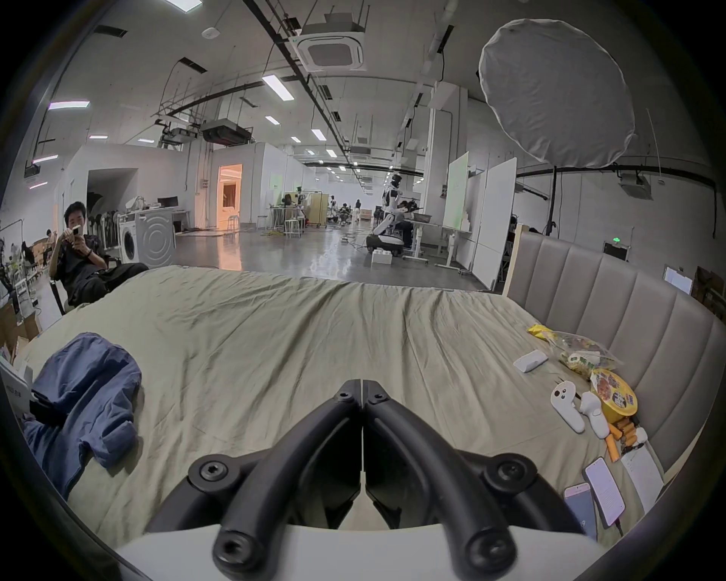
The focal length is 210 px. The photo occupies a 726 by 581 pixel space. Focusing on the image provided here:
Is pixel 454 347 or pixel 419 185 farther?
pixel 419 185

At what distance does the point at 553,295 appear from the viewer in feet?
2.05

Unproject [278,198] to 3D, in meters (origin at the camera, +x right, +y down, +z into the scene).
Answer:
(-2.933, -3.224, 6.660)

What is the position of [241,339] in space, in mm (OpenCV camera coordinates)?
(-299, 118, 465)

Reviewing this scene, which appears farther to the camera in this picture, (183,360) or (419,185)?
(419,185)

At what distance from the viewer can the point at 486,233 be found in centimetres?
273.3

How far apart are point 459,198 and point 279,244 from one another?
3768mm

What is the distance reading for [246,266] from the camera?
115.08 inches

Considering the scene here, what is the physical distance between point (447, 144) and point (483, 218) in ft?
11.18

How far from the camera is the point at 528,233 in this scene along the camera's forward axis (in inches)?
31.76

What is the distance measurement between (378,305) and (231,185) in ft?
25.70

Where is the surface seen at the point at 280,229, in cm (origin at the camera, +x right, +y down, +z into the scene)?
(-245.5, -182.1, 586.8)

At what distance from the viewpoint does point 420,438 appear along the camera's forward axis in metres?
0.06

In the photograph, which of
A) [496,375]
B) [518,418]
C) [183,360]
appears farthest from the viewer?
[496,375]

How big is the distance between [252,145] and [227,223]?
271.3 cm

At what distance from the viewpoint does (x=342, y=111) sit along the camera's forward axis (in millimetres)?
5504

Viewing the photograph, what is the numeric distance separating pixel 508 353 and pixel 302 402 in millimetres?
550

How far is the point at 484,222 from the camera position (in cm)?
282.3

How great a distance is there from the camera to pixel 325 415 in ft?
0.25

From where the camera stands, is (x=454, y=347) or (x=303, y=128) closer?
(x=454, y=347)

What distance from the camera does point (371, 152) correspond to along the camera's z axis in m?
6.49

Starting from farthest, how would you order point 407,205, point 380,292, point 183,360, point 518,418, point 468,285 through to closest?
1. point 407,205
2. point 468,285
3. point 380,292
4. point 183,360
5. point 518,418

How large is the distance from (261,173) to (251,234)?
2.10 m
